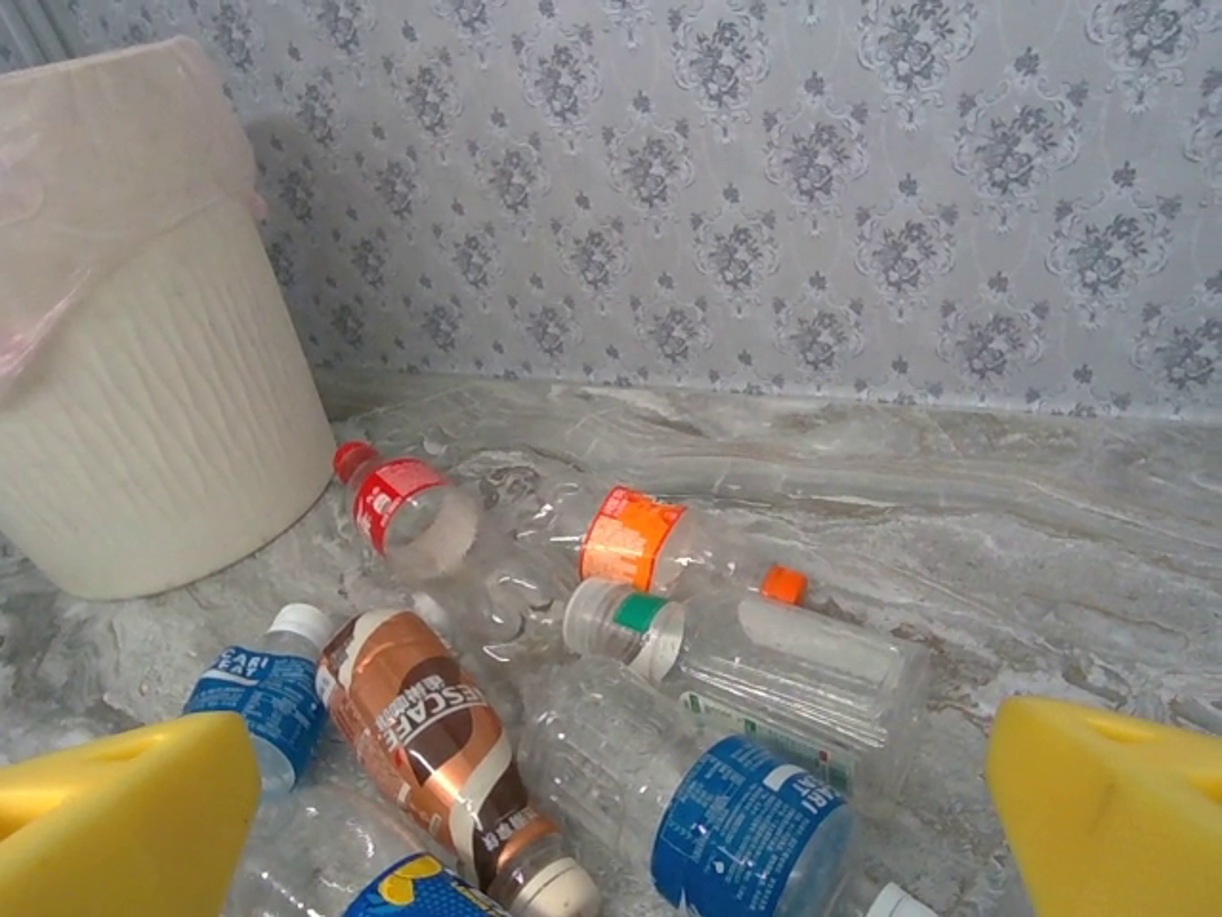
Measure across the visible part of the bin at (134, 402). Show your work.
Real size: about 31.0 cm
Opposite edges: (82, 59), (186, 582)
Size in the image = sqrt((186 - 82)^2 + (582 - 59)^2) = 533 px
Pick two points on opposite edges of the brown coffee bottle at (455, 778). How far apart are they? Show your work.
Real size: about 4.8 cm
Opposite edges: (407, 813), (508, 741)
Size in the image = sqrt((508 - 407)^2 + (813 - 741)^2) = 124 px
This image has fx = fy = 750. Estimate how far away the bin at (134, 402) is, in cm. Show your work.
Distance = focal length * real size / size in the image = 750 * 31.0 / 533 = 43.6 cm
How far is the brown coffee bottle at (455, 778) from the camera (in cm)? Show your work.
Distance = focal length * real size / size in the image = 750 * 4.8 / 124 = 29.0 cm
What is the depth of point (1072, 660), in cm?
34.0
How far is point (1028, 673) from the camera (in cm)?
33.8
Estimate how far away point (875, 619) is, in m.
0.379
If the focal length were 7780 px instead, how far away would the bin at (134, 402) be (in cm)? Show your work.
Distance = focal length * real size / size in the image = 7780 * 31.0 / 533 = 452.5 cm
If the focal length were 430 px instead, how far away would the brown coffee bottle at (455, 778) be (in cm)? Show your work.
Distance = focal length * real size / size in the image = 430 * 4.8 / 124 = 16.6 cm
